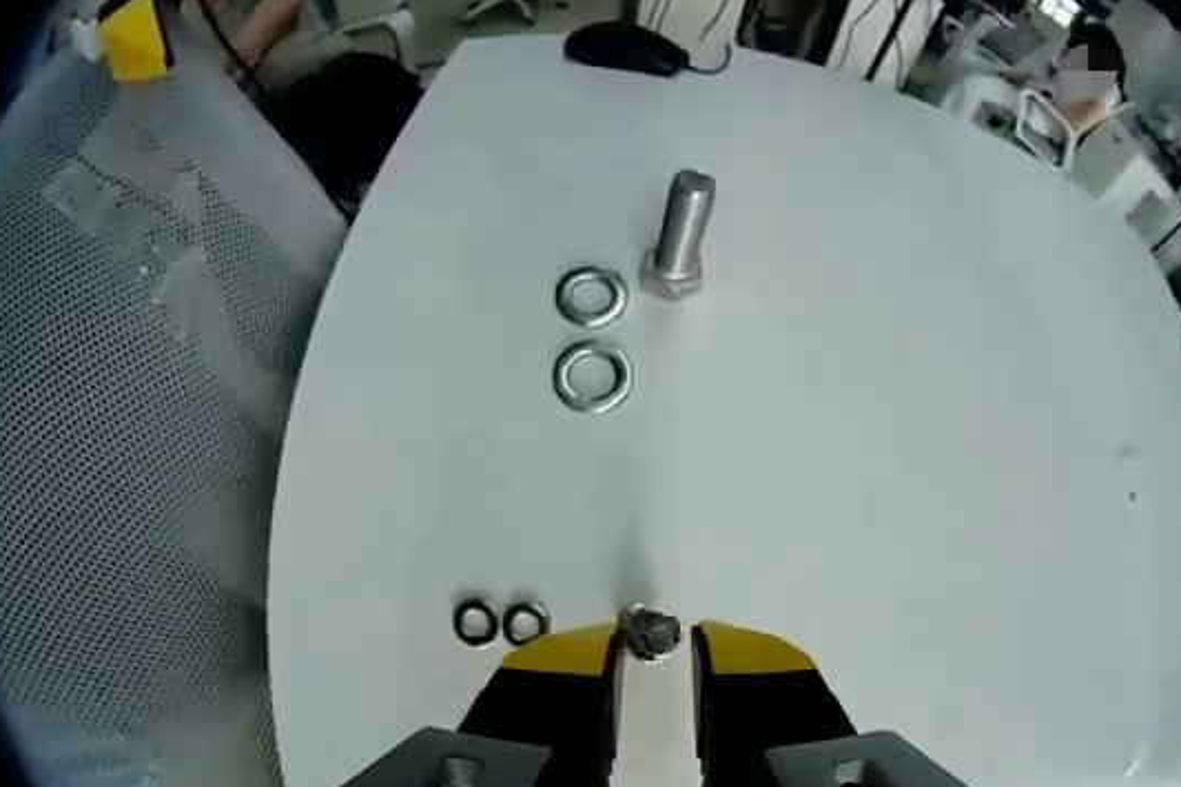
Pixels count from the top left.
Estimate the width of the small washer at pixel (x=588, y=276): is it below 5 centimetres?
yes
The computer mouse at pixel (x=617, y=45) won't move. To reach it, does the small washer at pixel (x=588, y=276) go up or down in the image?
up
